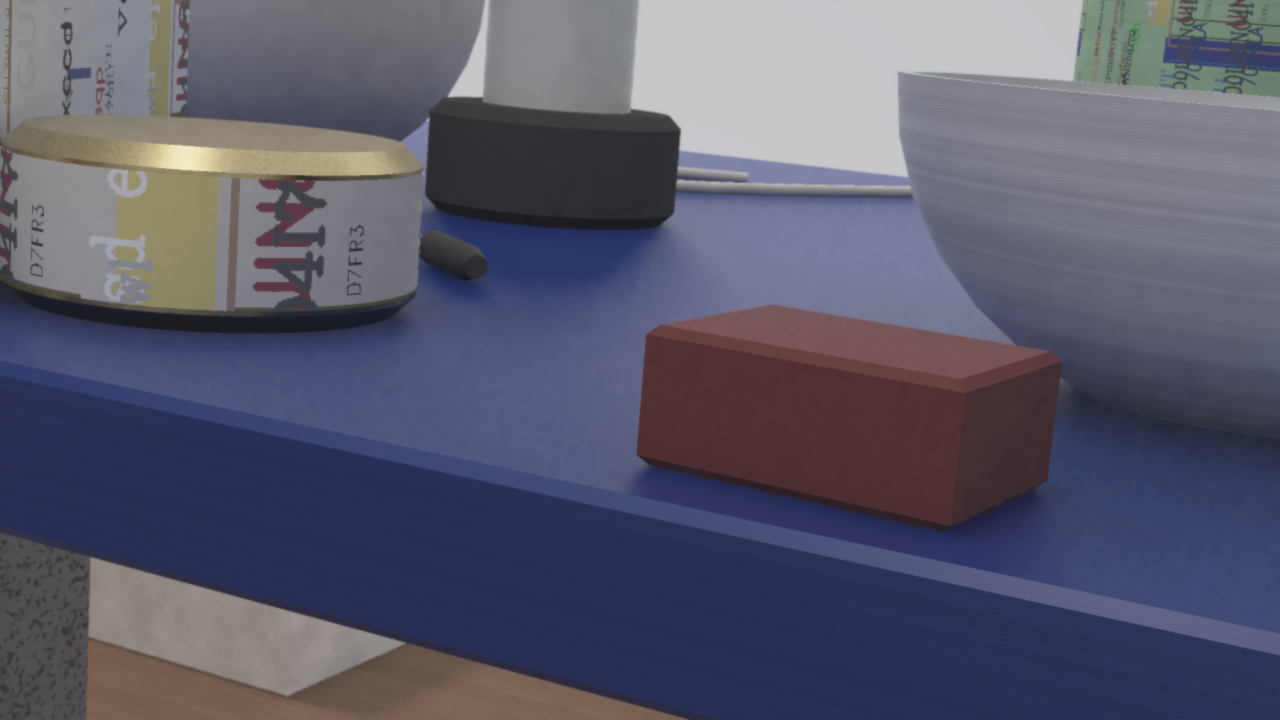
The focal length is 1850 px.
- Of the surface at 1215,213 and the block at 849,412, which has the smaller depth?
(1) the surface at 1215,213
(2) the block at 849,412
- (2)
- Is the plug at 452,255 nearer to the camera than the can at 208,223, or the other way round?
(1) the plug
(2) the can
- (2)
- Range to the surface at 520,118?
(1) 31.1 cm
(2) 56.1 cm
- (2)
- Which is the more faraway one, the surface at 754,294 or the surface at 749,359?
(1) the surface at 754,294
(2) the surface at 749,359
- (1)
